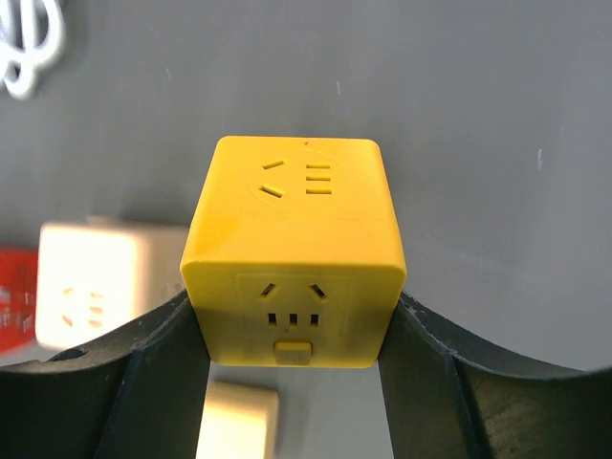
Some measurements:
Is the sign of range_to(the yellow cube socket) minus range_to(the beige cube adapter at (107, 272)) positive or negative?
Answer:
negative
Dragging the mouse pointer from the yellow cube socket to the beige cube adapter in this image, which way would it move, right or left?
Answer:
left
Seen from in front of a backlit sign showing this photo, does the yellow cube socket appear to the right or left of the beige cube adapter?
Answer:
right
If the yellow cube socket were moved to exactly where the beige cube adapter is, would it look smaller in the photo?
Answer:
yes
